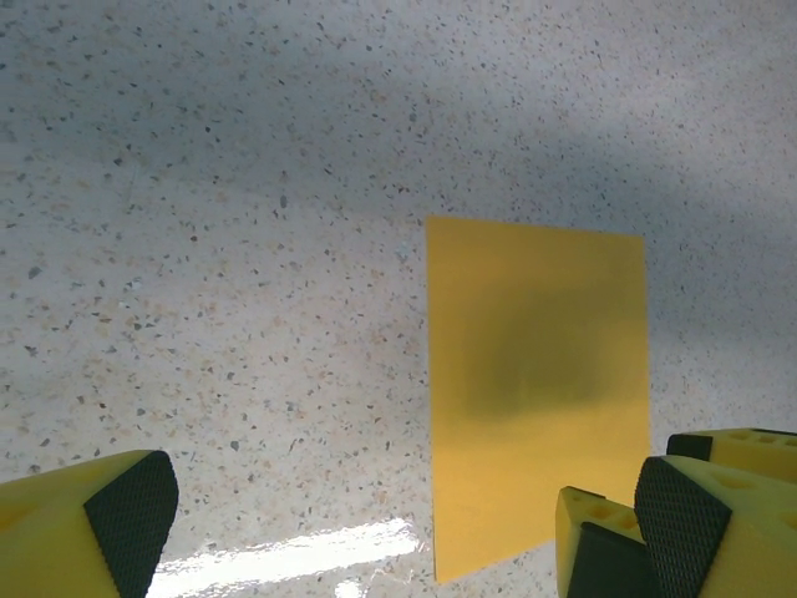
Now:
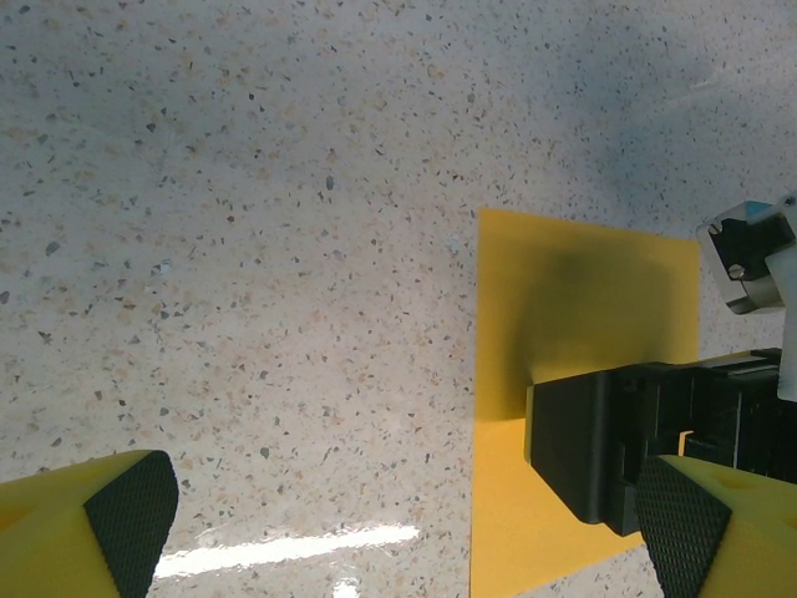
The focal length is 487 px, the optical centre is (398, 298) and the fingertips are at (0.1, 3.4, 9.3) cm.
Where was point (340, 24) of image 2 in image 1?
[286, 59]
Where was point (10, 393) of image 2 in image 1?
[2, 400]
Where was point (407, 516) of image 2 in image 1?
[371, 499]
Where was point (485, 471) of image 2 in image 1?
[443, 455]
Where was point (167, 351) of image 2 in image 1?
[141, 358]
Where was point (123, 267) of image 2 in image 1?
[99, 286]
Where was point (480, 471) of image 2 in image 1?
[438, 456]
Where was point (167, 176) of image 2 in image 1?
[134, 204]
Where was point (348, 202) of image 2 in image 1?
[301, 218]
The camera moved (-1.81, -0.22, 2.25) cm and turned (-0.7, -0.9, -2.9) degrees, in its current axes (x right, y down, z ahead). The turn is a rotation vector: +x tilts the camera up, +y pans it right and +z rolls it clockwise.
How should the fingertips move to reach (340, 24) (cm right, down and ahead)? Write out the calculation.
Same point in image 1: (286, 59)
Lens distortion: small
Corrected for the turn = (286, 59) rotated by (0.7, 0.9, 2.9) degrees = (306, 47)
Shift in x = 306 − 340 = -34 px
Pixels from centre = 306 − 398 = -92 px
Depth = (focal length × move right − pixels from centre × move ahead) / shift = (487 × (-1.81) − (-92) × 2.25) / (-34) = (-881.47 − (-207)) / (-34) = -674.47 / (-34) = 19.8 cm
Right of the camera ≈ -2.4 cm
Down from the camera ≈ -11.3 cm
Offset = (right, down, depth) − fingertips = (-2.4, -11.3, 19.8) − (0.1, 3.4, 9.3) = (-2.5, -14.7, 10.5) cm
Between the fingers? no
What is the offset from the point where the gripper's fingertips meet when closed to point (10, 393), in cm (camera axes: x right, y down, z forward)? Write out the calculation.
Same point in image 1: (2, 400)
Lens distortion: small
Corrected for the turn = (2, 400) rotated by (0.7, 0.9, 2.9) degrees = (11, 373)
Shift in y = 373 − 393 = -20 px
Pixels from centre = 373 − 298 = 75 px
Depth = (focal length × move down − pixels from centre × move ahead) / shift = (487 × (-0.22) − 75 × 2.25) / (-20) = (-107.14 − 168.75) / (-20) = -275.89 / (-20) = 13.8 cm
Right of the camera ≈ -11.2 cm
Down from the camera ≈ 2.7 cm
Offset = (right, down, depth) − fingertips = (-11.2, 2.7, 13.8) − (0.1, 3.4, 9.3) = (-11.3, -0.7, 4.5) cm
Between the fingers? no
